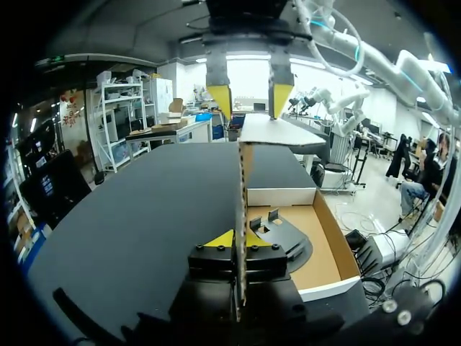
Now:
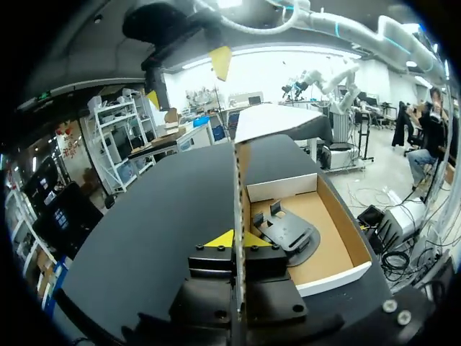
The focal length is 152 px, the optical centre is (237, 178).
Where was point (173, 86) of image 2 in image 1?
[183, 77]
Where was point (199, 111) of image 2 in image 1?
[203, 106]
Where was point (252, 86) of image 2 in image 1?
[259, 92]
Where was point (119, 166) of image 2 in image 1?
[115, 145]
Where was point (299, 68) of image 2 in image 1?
[309, 84]
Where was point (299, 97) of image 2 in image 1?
[304, 112]
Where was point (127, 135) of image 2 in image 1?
[128, 115]
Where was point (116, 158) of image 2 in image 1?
[113, 136]
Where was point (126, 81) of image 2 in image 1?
[138, 63]
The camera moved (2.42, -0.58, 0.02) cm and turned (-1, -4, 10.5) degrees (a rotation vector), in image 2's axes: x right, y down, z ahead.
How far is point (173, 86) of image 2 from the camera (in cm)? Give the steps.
Same point in image 1: (183, 77)
Lens distortion: too large to triangulate
Estimated depth ≈ 390.9 cm
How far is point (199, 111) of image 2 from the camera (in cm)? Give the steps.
Same point in image 1: (203, 106)
Lens distortion: too large to triangulate
Estimated depth ≈ 442.4 cm
